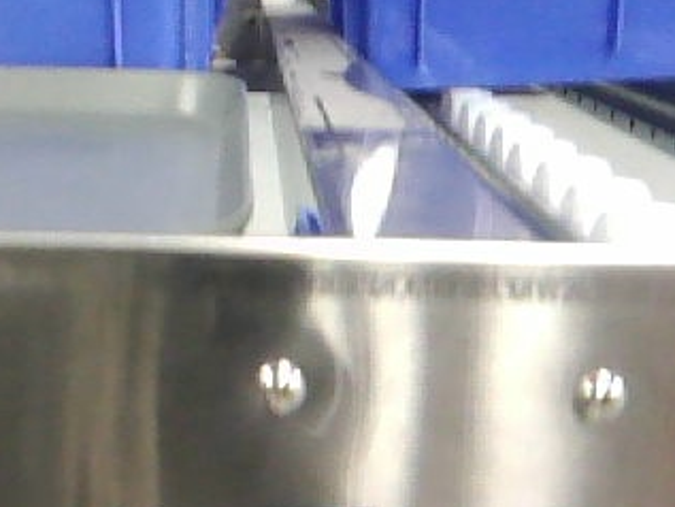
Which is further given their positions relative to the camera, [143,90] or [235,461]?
[143,90]

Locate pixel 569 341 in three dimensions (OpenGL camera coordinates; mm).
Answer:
(41, -16, -190)

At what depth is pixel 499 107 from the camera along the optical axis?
52.2 centimetres

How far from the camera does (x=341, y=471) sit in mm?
193

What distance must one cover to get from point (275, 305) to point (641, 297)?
0.208 feet

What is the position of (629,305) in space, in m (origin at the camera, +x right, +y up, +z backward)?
(0.050, -0.009, -0.190)

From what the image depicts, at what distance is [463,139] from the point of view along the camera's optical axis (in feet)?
1.714

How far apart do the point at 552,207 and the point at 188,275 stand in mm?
230

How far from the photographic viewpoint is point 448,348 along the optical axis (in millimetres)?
189

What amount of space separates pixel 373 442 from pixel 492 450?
22 mm

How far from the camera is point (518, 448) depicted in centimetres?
19.5

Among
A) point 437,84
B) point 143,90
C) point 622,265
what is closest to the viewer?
point 622,265

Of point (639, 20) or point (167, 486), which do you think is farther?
point (639, 20)

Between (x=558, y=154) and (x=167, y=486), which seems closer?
(x=167, y=486)

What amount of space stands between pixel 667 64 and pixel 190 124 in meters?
0.318

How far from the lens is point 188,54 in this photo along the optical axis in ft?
1.461

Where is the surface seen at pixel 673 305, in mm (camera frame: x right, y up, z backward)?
(58, -9, -191)

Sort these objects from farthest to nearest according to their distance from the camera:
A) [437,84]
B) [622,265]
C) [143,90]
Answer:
[437,84], [143,90], [622,265]

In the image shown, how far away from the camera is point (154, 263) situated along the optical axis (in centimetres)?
18.2

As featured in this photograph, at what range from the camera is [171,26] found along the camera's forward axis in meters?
0.436

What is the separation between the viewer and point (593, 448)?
197 millimetres

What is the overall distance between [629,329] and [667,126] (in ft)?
1.649
